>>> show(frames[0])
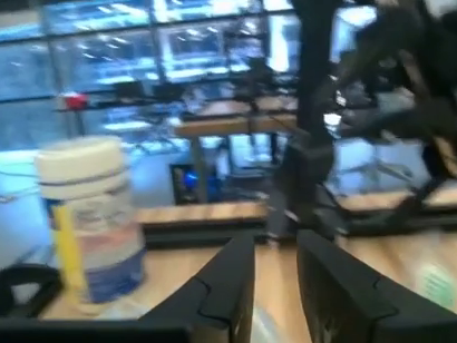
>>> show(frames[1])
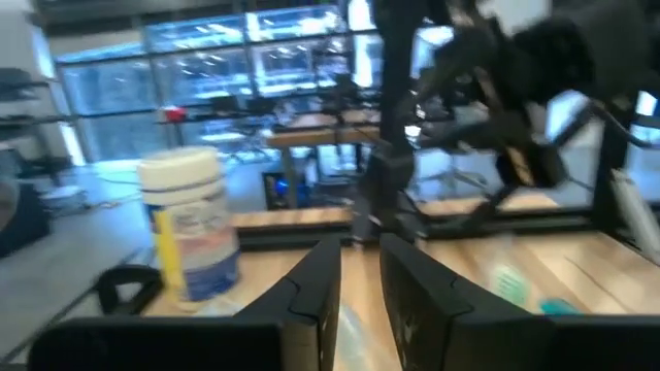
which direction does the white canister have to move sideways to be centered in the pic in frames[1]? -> right
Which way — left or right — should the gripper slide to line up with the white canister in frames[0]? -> left
